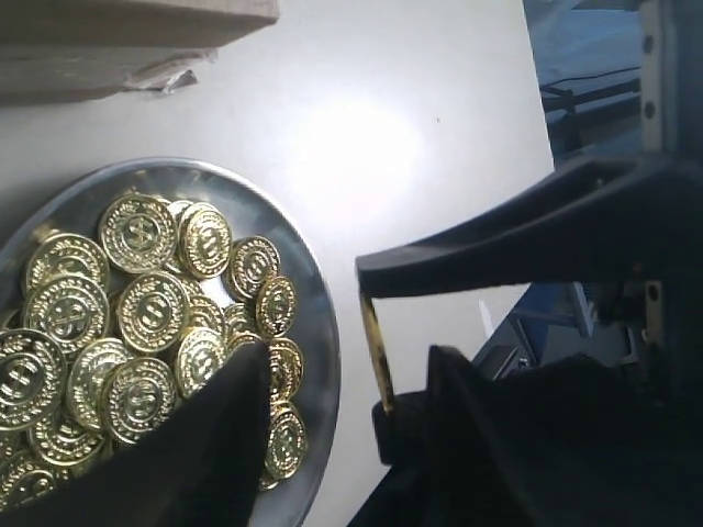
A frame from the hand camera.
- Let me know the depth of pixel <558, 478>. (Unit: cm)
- Approx. 7.0 centimetres
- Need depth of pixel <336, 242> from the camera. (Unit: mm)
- Approx. 364 millimetres
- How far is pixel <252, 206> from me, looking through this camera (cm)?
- Approx. 29.2 centimetres
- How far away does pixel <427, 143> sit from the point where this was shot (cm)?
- Approx. 49.0 centimetres
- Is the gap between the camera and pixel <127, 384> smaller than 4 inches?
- No
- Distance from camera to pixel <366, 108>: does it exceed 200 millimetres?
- Yes
